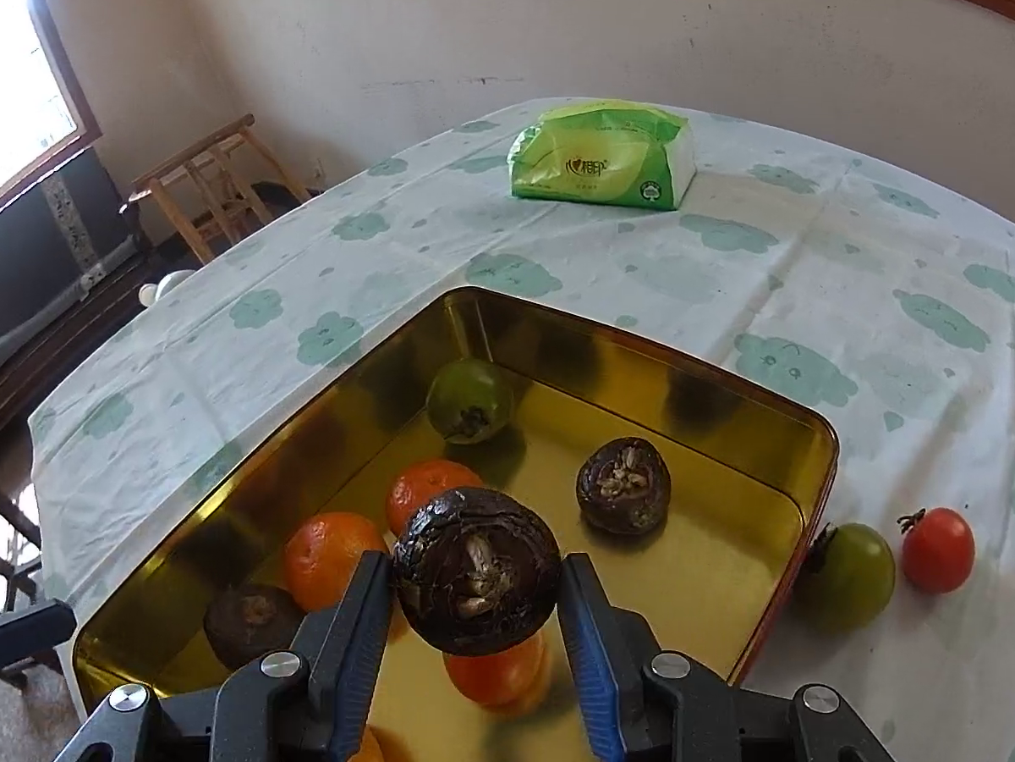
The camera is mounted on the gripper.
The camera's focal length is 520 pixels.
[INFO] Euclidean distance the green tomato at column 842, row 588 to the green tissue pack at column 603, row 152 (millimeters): 324
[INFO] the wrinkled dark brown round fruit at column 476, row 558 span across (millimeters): 36
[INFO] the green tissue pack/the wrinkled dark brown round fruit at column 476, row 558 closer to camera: wrinkled dark brown round fruit
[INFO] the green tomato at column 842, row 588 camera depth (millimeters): 121
